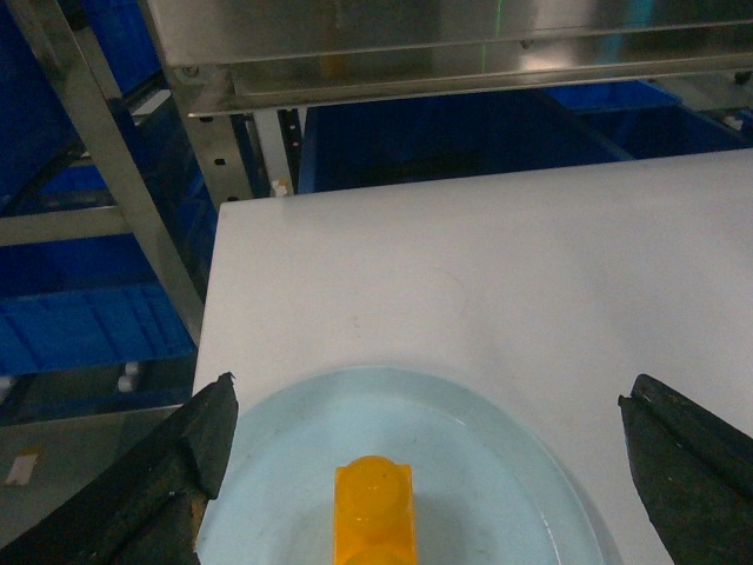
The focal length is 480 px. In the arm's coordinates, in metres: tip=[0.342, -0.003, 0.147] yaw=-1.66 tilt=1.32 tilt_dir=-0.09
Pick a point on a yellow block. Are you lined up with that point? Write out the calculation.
Yellow block: at (374, 516)
Going straight down, the gripper lands at: (424, 546)
Gap right in the image ≈ -0.018 m
Gap up in the image ≈ 0.006 m
Image right, in the arm's axes = (cos(yaw), sin(yaw)) = (cos(-1.66), sin(-1.66)) = (-0.089, -0.996)
Image up, in the arm's axes = (-sin(yaw), cos(yaw)) = (0.996, -0.089)
Move = gap right × image right + gap up × image up = -0.018 × (-0.089, -0.996) + 0.006 × (0.996, -0.089) = (0.008, 0.017) m
Goal = tip + move = (0.342, -0.003) + (0.008, 0.017) = (0.350, 0.014) m
Length of the move = √(0.008² + 0.017²) = 0.019 m
Lined up (within 0.02 m)? 0.019 < 0.02, so yes
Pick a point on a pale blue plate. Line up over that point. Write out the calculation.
Pale blue plate: at (517, 430)
Going straight down, the gripper lands at: (424, 546)
Gap right in the image ≈ 0.050 m
Gap up in the image ≈ 0.060 m
Image right, in the arm's axes = (cos(yaw), sin(yaw)) = (cos(-1.66), sin(-1.66)) = (-0.089, -0.996)
Image up, in the arm's axes = (-sin(yaw), cos(yaw)) = (0.996, -0.089)
Move = gap right × image right + gap up × image up = 0.050 × (-0.089, -0.996) + 0.060 × (0.996, -0.089) = (0.055, -0.055) m
Goal = tip + move = (0.342, -0.003) + (0.055, -0.055) = (0.397, -0.058) m
Length of the move = √(0.055² + (-0.055)²) = 0.078 m
Lined up already (within 0.02 m)? 0.078 ≥ 0.02, so no
